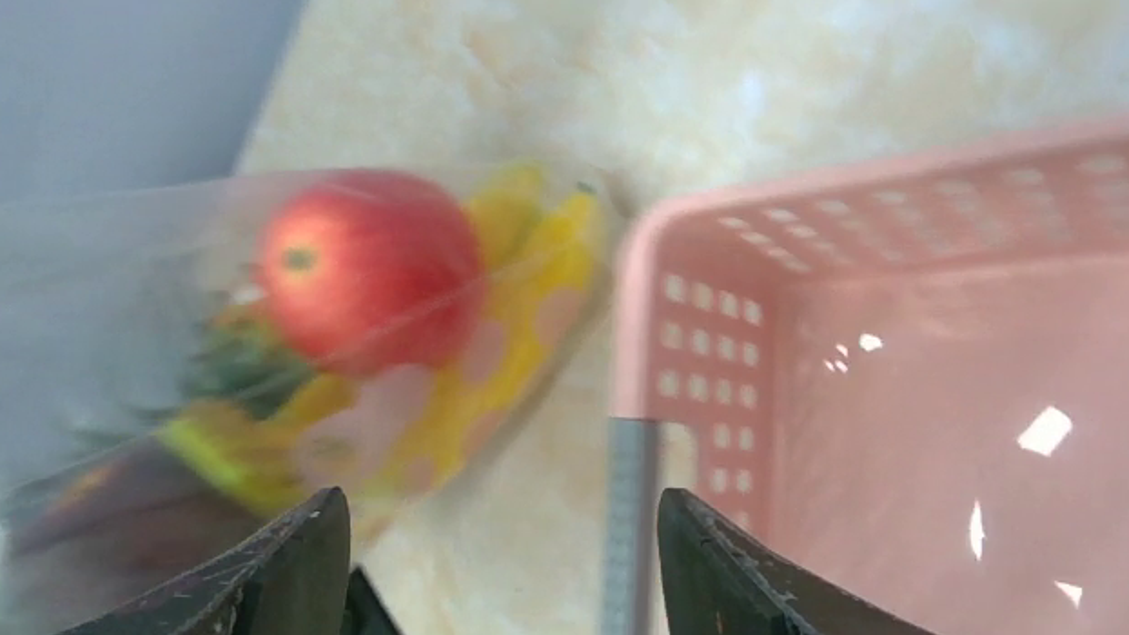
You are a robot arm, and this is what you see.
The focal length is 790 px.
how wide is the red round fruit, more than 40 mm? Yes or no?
yes
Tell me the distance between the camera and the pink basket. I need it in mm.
252
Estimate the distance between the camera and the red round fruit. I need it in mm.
258
